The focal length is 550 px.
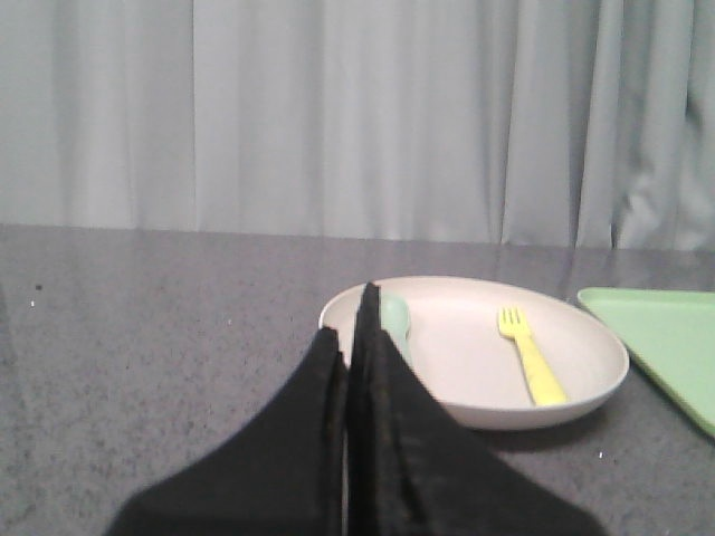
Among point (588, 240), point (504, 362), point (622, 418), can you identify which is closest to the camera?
point (622, 418)

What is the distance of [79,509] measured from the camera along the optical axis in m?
0.27

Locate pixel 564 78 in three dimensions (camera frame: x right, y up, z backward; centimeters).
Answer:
(27.6, 22.0, -73.8)

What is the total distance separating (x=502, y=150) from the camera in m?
0.77

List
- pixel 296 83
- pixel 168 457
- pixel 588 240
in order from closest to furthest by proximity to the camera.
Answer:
pixel 168 457, pixel 296 83, pixel 588 240

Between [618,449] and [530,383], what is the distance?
0.226 ft

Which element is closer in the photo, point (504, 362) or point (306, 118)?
point (504, 362)

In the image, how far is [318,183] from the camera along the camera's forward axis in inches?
30.65

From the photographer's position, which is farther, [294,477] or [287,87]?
[287,87]

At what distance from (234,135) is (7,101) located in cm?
30.6

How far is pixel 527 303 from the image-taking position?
496 millimetres

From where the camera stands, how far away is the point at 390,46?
730 millimetres

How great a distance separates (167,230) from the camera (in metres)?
0.80

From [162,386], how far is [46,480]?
0.10m

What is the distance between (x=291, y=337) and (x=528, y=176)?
46.3 centimetres

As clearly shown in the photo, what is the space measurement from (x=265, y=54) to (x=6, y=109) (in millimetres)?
362

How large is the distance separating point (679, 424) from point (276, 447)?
14.75 inches

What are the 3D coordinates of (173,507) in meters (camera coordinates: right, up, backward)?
(-0.018, -0.026, -0.055)

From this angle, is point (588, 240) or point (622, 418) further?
point (588, 240)

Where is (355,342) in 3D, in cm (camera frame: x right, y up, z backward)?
(-0.1, -2.1, -11.7)

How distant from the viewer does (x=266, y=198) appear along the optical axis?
2.571 ft

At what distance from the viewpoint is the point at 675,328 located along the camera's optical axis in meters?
0.51

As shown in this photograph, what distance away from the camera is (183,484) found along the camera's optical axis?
0.06m
